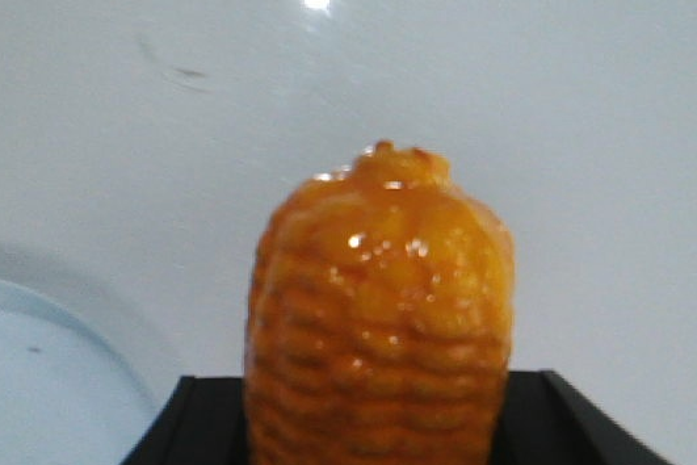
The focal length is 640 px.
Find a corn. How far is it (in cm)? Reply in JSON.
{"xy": [378, 331], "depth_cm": 8.6}
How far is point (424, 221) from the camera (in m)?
0.09
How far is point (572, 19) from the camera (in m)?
0.26
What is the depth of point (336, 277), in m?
0.09
